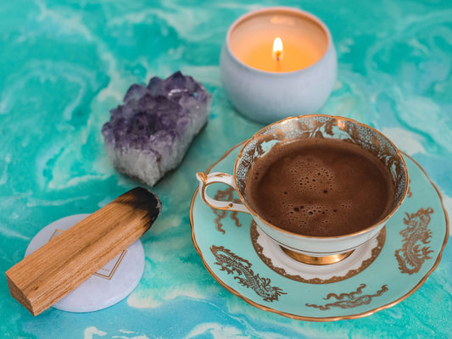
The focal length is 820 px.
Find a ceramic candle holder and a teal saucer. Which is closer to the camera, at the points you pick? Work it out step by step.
Ceramic candle holder: pixel (282, 74), depth ≈ 48.4 cm
Teal saucer: pixel (332, 280), depth ≈ 42.5 cm
Comparison: 42.5 < 48.4
Closer: teal saucer
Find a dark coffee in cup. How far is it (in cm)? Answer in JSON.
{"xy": [320, 187], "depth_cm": 44.3}
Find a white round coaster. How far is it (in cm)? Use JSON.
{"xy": [101, 280], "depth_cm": 44.0}
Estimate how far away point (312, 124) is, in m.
0.46
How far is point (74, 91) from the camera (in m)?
0.55
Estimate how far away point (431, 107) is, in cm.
53.2
